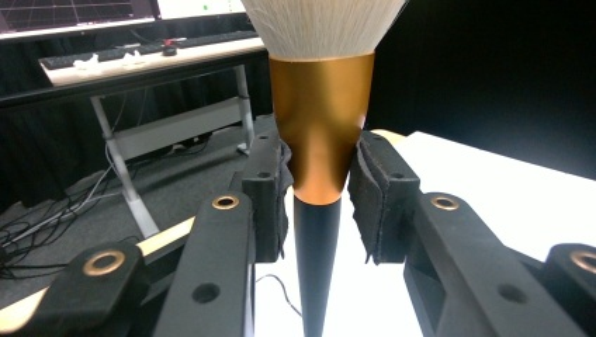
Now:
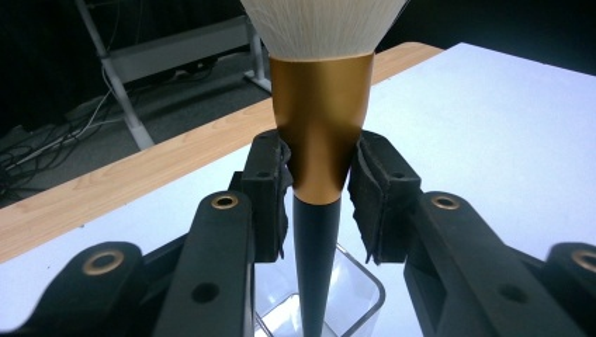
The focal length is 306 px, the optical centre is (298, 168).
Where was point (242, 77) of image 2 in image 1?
[235, 150]
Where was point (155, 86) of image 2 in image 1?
[153, 160]
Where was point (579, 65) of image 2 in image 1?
[523, 139]
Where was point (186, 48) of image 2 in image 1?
[184, 126]
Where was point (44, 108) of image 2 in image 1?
[46, 185]
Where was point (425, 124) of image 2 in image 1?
hidden
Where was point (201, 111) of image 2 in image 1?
[197, 183]
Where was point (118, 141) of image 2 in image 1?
[115, 214]
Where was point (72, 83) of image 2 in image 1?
[75, 161]
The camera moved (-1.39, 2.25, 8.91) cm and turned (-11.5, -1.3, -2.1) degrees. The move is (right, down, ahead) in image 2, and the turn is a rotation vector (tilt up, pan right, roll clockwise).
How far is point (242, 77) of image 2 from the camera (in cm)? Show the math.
Match in image 1: (235, 150)
Lens distortion: small
Without the rotation = (235, 150) rotated by (11.5, 1.3, 2.1) degrees = (242, 85)
Disparity in y = 85 - 77 = 8 px, too small to triangulate
Estimated depth ≈ 201.0 cm
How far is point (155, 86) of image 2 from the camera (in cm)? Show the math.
Match in image 1: (153, 160)
Lens distortion: small
Without the rotation = (153, 160) rotated by (11.5, 1.3, 2.1) degrees = (159, 92)
Disparity in y = 92 - 86 = 6 px, too small to triangulate
Estimated depth ≈ 194.6 cm
